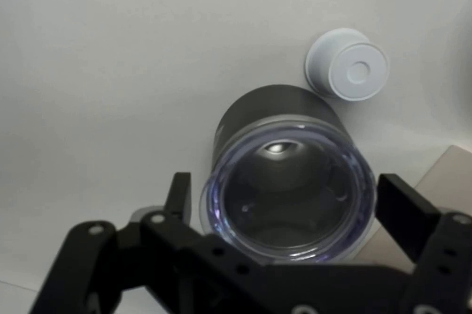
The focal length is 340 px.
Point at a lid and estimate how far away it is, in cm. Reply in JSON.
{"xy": [359, 69], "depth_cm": 21.2}
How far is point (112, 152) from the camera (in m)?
0.287
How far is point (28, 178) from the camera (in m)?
0.299
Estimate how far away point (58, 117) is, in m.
0.281
